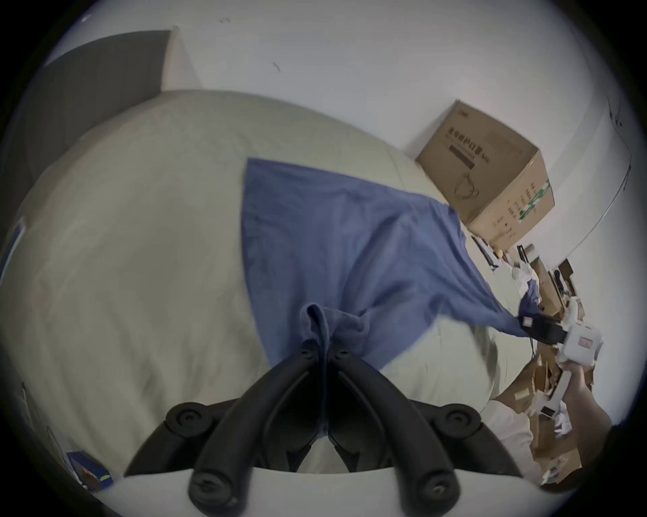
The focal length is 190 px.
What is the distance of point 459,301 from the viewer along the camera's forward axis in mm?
304

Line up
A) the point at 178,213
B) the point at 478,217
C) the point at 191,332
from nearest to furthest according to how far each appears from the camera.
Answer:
the point at 191,332, the point at 178,213, the point at 478,217

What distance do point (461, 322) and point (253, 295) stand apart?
13.80 inches

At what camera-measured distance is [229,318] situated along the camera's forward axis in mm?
158

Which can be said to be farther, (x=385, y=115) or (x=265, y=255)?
(x=385, y=115)

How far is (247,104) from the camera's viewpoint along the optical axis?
1.679ft

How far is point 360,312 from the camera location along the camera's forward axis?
0.21 metres

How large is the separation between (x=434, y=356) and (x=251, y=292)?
0.848ft

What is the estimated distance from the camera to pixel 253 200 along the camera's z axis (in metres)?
0.25

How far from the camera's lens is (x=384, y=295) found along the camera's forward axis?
0.24 meters

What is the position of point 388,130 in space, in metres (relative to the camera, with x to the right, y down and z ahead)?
(0.358, -0.717, 0.866)

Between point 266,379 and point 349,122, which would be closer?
point 266,379

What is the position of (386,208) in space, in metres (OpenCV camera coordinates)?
(0.121, -0.098, 0.350)

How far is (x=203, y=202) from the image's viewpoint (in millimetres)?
215

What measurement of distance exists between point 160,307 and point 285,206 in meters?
0.20

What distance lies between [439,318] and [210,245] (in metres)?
0.34

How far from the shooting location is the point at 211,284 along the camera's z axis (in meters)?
0.17

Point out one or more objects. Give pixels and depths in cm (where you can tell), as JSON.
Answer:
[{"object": "blue short-sleeved shirt", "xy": [342, 237], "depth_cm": 26.2}, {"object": "pale green bed sheet", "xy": [140, 245]}]
